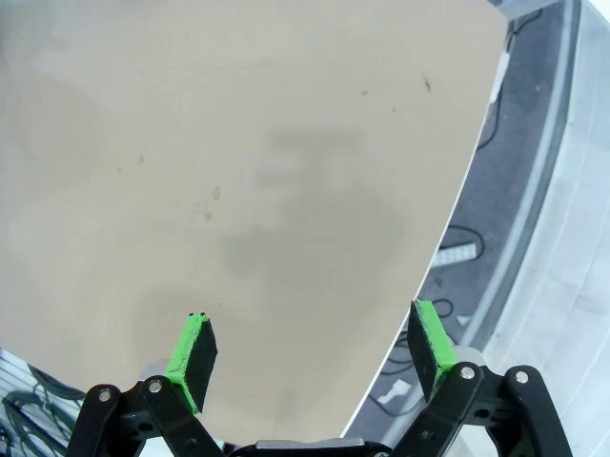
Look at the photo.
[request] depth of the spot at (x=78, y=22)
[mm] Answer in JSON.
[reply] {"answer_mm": 251}
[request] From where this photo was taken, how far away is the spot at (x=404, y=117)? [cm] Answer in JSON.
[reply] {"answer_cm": 31.1}
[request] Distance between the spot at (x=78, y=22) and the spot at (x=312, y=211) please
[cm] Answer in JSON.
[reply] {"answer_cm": 31.8}
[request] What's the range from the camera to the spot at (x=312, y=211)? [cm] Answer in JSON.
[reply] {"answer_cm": 32.3}
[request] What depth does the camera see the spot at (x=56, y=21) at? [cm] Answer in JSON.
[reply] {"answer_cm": 24.6}
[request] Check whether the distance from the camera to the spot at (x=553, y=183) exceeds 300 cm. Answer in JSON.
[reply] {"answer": false}
